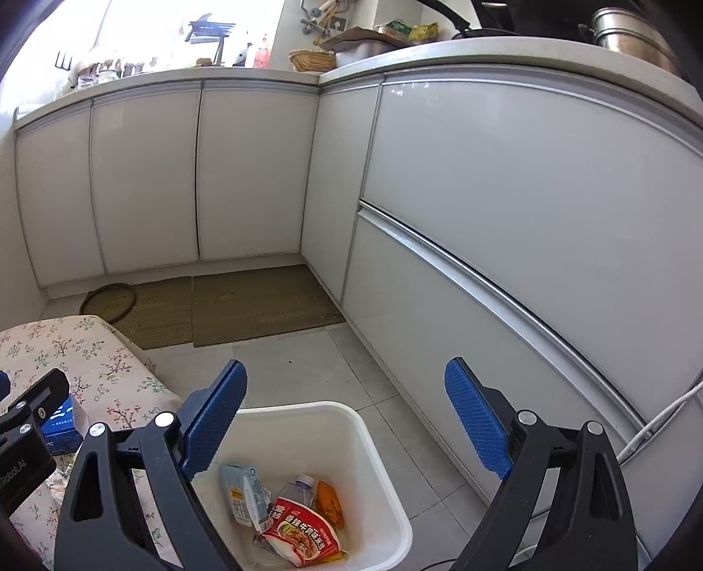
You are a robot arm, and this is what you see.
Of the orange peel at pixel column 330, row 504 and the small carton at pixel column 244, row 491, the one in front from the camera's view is the small carton.
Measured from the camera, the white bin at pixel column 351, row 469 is 31.3 centimeters away.
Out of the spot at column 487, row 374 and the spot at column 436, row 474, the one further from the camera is the spot at column 436, row 474.
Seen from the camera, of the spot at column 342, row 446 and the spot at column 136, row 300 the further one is the spot at column 136, row 300.
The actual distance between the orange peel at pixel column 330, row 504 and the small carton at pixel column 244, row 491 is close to 16.4 centimeters.
